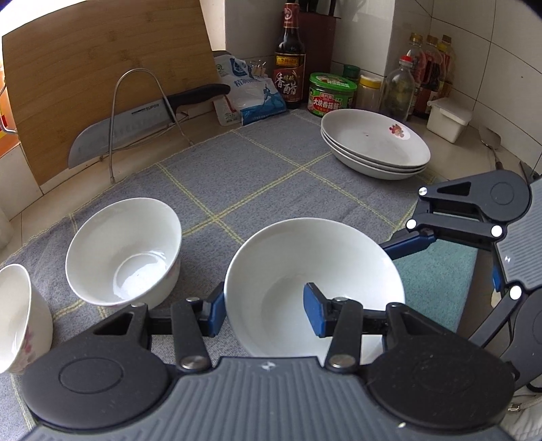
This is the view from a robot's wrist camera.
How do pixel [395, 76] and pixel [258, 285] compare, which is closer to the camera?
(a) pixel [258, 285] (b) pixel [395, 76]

(a) pixel [258, 285]

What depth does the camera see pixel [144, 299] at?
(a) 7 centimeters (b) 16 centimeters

(b) 16 centimeters

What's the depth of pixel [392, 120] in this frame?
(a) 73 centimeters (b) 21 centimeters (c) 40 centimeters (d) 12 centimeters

(c) 40 centimeters

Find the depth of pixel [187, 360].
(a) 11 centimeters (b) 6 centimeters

(b) 6 centimeters

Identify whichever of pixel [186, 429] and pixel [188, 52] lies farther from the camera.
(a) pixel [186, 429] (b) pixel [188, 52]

(b) pixel [188, 52]

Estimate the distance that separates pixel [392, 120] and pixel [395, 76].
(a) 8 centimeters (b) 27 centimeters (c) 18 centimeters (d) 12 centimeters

(d) 12 centimeters

